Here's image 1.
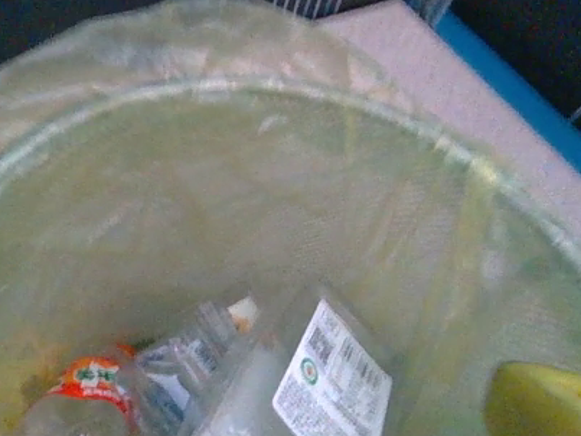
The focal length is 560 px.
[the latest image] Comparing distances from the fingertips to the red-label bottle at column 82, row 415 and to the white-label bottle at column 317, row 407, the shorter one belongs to the white-label bottle.
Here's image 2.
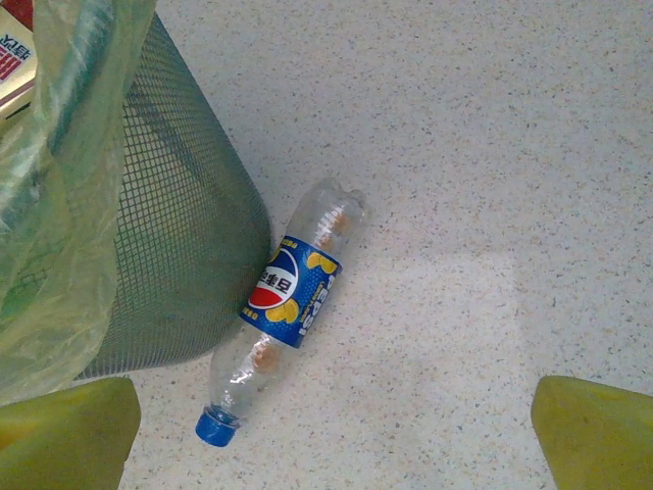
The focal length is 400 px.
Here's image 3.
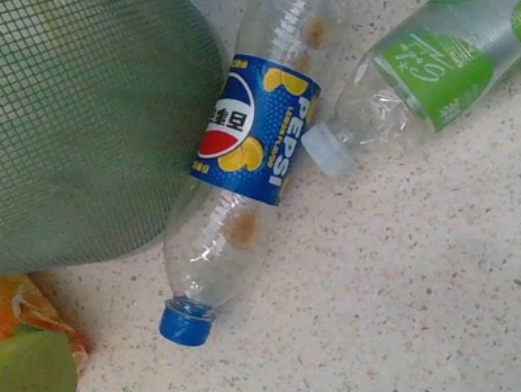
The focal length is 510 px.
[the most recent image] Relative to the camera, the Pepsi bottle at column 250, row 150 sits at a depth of 11 in.
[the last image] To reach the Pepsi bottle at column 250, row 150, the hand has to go left.
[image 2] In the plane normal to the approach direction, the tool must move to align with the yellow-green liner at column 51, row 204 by 3 in to the left and 1 in up.
